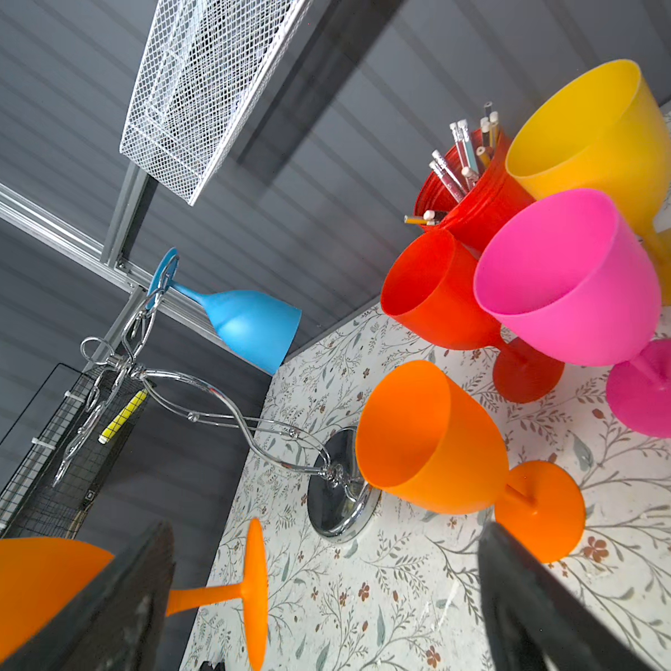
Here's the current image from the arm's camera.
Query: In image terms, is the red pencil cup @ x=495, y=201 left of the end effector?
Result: No
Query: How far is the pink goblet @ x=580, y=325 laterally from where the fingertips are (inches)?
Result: About 5.5 inches right, I think.
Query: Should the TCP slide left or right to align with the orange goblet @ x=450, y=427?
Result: For the orange goblet @ x=450, y=427, it's right.
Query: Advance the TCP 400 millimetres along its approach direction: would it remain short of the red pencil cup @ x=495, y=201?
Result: No
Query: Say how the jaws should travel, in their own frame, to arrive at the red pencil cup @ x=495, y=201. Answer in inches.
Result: You'd move 6.2 inches right, 1.2 inches up and 11.4 inches forward.
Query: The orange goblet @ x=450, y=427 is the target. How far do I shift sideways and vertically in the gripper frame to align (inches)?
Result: The alignment correction needed for the orange goblet @ x=450, y=427 in the tool frame is 2.9 inches right and 2.3 inches down.
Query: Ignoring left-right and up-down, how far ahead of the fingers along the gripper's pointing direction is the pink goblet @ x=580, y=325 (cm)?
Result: 11.6 centimetres in the pointing direction.
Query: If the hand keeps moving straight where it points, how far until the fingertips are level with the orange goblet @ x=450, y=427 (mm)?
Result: 106 millimetres forward.
